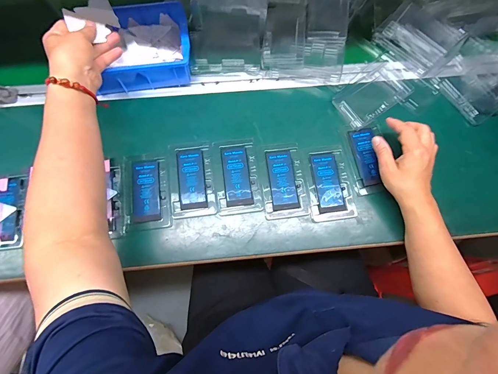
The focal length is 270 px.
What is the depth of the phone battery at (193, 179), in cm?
45.8
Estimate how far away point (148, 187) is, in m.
0.449
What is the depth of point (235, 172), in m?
0.458
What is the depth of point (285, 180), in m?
0.460
